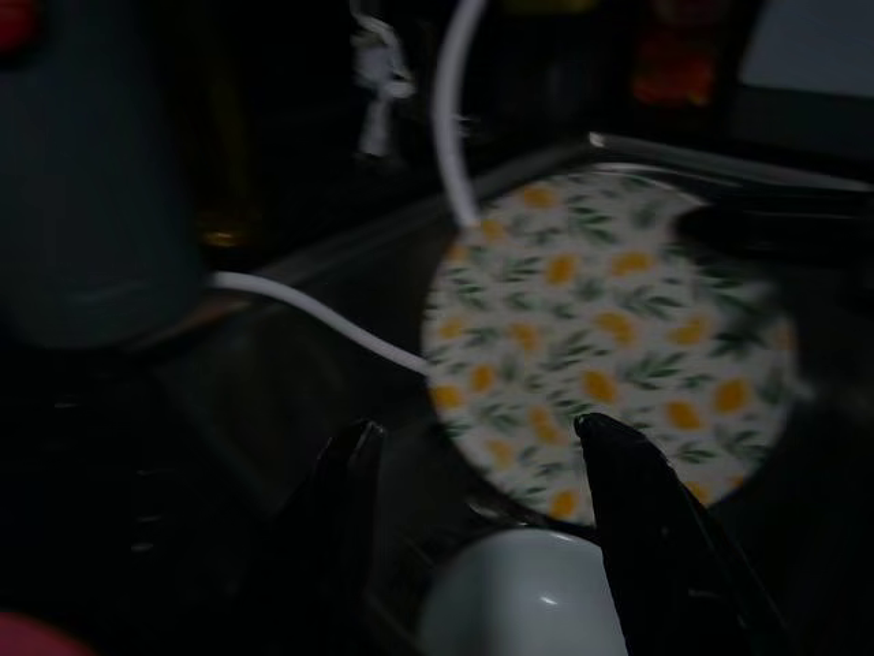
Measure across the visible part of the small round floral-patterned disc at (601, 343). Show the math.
Real size: about 17.8 cm
Edges: (429, 372), (784, 314)
Apparent size = sqrt((784 - 429)^2 + (372 - 314)^2) = 360 px
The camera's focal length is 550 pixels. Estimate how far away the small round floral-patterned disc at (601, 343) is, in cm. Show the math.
Depth = focal length * real size / apparent size = 550 * 17.8 / 360 = 27.2 cm
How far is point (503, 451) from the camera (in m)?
0.29
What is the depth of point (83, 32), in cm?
22.9
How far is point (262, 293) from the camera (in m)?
0.36
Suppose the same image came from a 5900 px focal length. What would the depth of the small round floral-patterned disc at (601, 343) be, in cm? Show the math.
Depth = focal length * real size / apparent size = 5900 * 17.8 / 360 = 291.7 cm
